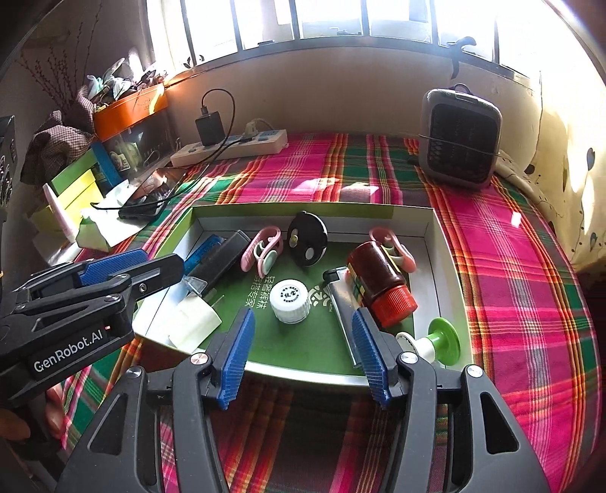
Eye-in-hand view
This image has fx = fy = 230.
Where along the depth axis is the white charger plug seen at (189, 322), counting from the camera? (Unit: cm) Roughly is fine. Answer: It's roughly 15 cm from the lens.
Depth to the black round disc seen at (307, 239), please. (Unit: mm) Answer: Its depth is about 188 mm.
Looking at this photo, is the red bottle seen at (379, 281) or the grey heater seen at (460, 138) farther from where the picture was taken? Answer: The grey heater, it's more distant.
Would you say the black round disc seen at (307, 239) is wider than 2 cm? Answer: Yes.
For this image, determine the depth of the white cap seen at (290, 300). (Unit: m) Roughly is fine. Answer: Somewhere near 0.15 m.
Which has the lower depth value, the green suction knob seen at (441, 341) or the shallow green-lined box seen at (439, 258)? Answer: The closer one is the green suction knob.
